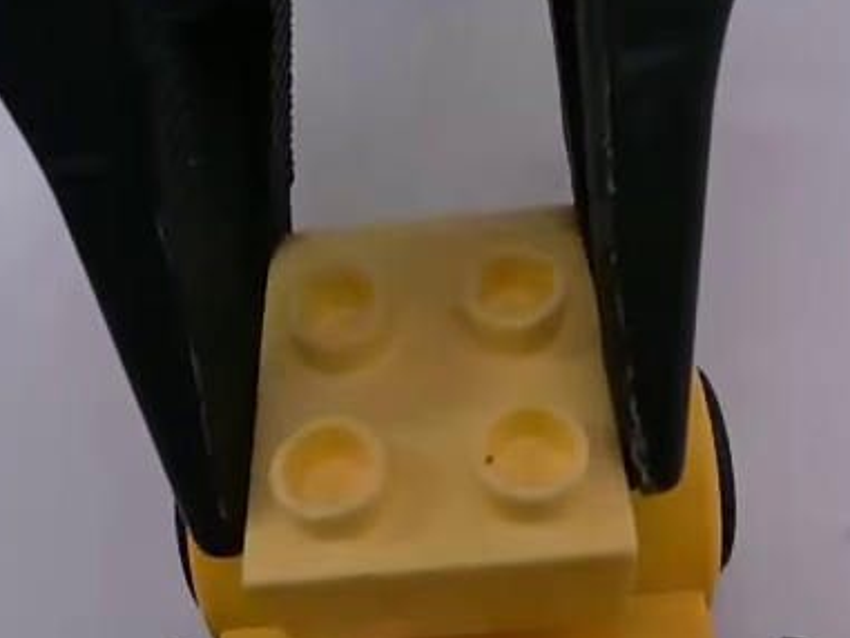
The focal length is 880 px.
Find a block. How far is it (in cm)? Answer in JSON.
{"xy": [440, 494], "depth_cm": 7.9}
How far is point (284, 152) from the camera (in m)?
0.104
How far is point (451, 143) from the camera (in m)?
0.166
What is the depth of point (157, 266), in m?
0.068
